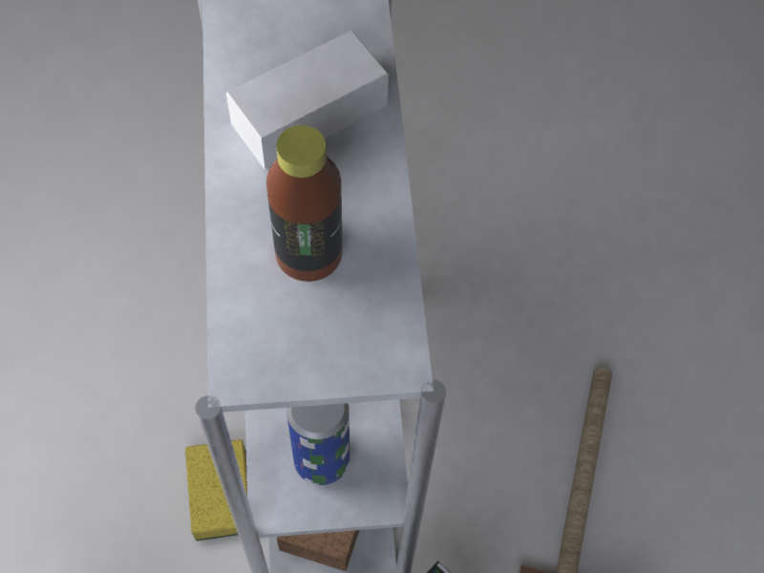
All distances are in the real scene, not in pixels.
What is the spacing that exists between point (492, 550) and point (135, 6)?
100.2 centimetres

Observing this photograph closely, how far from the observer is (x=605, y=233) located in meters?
1.561

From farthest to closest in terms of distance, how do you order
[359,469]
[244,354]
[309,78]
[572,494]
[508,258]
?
[508,258]
[572,494]
[359,469]
[309,78]
[244,354]

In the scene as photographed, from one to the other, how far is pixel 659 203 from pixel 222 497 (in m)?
0.742

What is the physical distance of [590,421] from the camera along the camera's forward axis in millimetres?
1403

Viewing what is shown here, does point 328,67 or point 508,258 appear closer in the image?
point 328,67

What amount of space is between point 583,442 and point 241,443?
42.9 cm

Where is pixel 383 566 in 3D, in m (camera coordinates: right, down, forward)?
(0.002, 0.336, 1.325)

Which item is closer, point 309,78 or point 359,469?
point 309,78

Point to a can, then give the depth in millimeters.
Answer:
[320, 441], 930 millimeters

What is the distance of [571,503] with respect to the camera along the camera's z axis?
135.6 cm

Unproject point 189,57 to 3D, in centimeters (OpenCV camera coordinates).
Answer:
(-29.4, -35.0, 169.1)

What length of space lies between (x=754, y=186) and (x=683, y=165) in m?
0.106

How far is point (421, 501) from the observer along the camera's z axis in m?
0.942

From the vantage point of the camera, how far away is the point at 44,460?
1388 mm

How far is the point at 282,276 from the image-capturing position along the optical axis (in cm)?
78.1

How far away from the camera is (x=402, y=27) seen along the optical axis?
1.728 metres

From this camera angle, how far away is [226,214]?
0.803m
